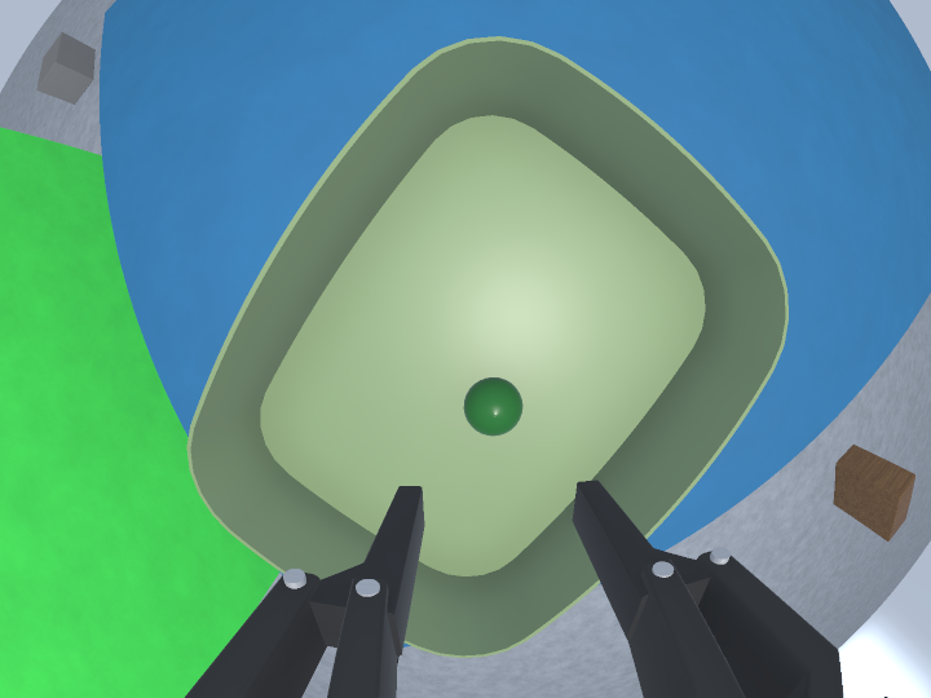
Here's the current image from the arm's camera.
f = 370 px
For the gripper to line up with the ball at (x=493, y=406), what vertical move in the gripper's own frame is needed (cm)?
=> 0.6 cm up
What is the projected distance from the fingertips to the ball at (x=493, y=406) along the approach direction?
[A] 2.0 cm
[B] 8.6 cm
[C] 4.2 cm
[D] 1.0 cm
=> B
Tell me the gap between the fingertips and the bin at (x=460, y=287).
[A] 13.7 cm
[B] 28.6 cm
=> A
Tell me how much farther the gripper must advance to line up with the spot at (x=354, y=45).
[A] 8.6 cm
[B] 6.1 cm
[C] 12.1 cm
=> C
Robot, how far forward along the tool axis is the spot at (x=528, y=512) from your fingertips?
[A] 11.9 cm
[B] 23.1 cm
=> A
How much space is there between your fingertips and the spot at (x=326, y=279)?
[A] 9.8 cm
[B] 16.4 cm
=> B
